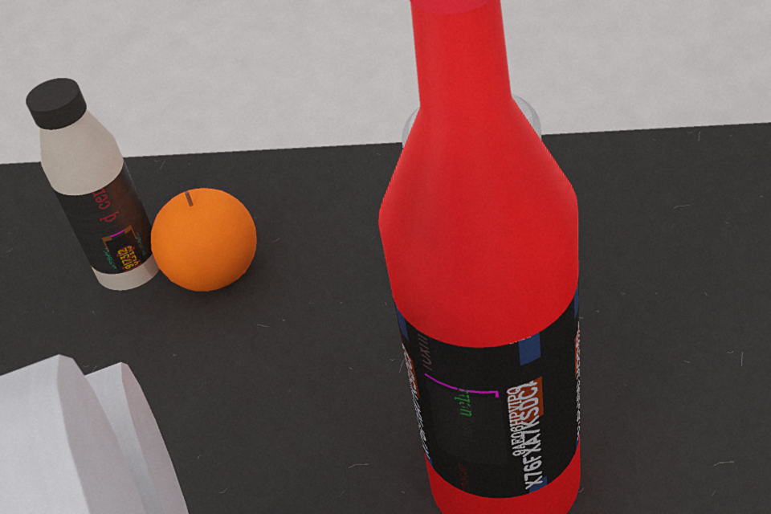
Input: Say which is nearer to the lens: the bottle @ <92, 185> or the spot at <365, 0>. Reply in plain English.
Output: The bottle @ <92, 185> is closest.
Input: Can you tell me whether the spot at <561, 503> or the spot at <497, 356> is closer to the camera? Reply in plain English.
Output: Should be the spot at <497, 356>.
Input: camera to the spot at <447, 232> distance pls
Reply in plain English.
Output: Close to 37.0 cm.
